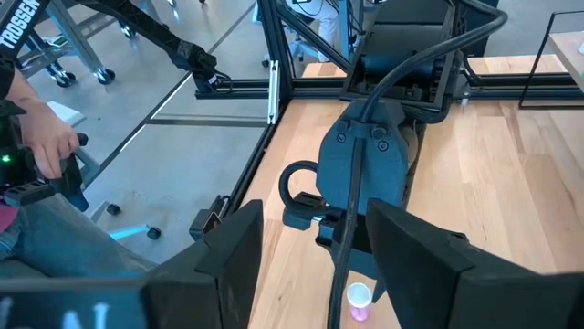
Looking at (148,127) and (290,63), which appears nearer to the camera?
(290,63)

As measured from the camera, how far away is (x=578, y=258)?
1.243 feet

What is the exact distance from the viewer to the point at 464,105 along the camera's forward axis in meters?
0.636

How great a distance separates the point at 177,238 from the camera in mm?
1597

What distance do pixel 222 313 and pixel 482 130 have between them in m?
0.654

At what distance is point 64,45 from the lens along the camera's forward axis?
3455mm

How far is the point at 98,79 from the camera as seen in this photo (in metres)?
3.514

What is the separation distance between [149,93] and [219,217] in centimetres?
295.9

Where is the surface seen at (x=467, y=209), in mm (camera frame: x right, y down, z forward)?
(279, 74, 458)

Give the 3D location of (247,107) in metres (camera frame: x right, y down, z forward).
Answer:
(-0.349, -0.452, 2.399)

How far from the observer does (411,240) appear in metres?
0.077

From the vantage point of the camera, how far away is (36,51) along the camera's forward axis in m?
3.302

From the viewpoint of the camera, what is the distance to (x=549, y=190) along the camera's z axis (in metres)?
0.455

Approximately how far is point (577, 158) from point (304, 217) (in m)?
0.509

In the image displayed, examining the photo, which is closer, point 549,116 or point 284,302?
point 284,302

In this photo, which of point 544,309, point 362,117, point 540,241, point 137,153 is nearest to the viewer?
point 544,309

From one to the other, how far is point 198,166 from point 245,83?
128.1 centimetres
